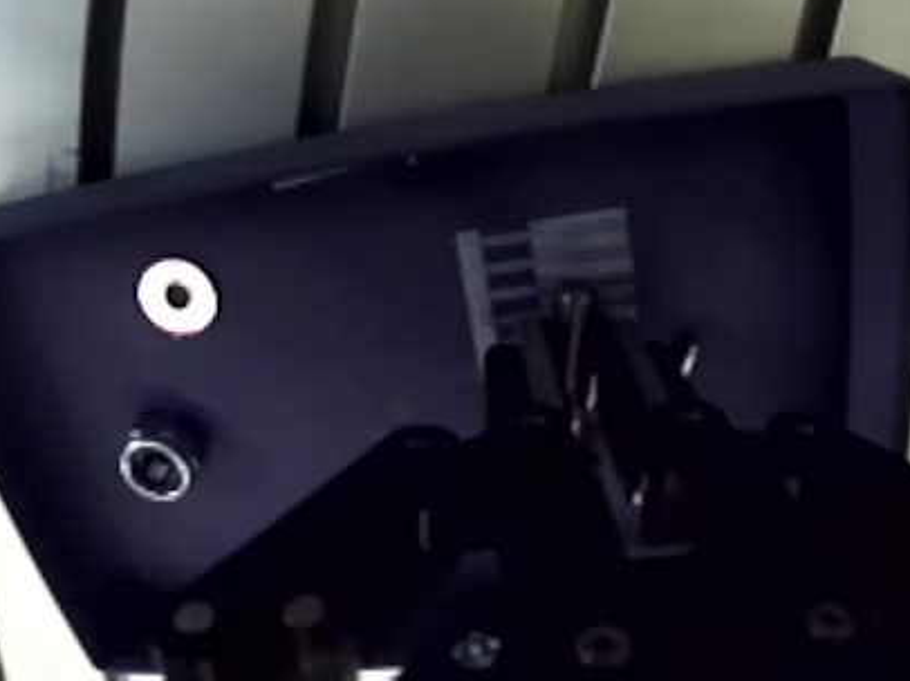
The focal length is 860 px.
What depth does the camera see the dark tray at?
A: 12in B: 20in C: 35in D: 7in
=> D: 7in
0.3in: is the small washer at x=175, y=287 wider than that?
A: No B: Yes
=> B: Yes
